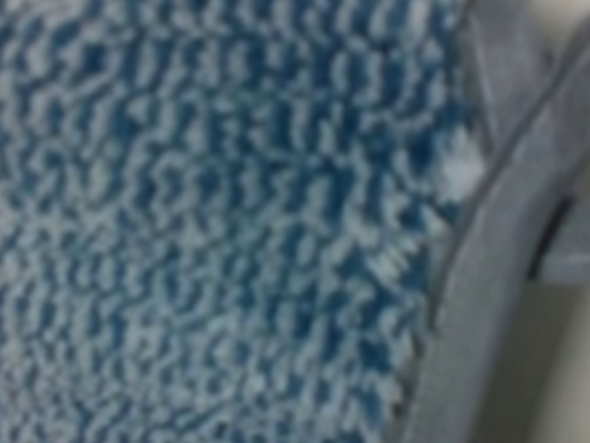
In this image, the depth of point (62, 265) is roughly 9.0 cm.
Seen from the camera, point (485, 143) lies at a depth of 8.5 cm.
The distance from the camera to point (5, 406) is 9.6 cm.
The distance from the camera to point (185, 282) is 8.8 cm.
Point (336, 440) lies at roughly 9.1 cm from the camera.
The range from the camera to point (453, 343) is 8.8 cm.
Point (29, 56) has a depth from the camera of 8.2 cm.
